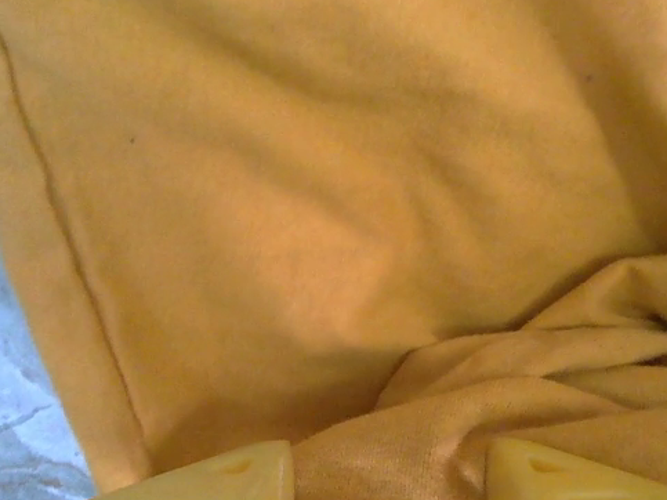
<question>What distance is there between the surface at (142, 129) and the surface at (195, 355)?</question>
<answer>About 44 millimetres apart.</answer>
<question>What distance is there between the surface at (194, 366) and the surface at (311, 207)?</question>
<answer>About 39 millimetres apart.</answer>
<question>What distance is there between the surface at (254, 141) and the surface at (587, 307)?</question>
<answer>About 73 millimetres apart.</answer>
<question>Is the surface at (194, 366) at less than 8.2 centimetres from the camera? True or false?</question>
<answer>False</answer>
